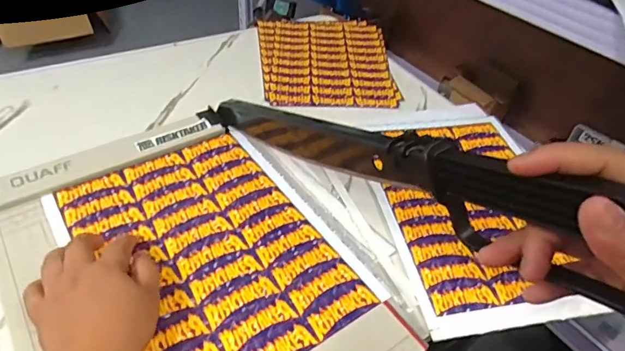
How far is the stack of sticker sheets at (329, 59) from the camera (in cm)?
70.7
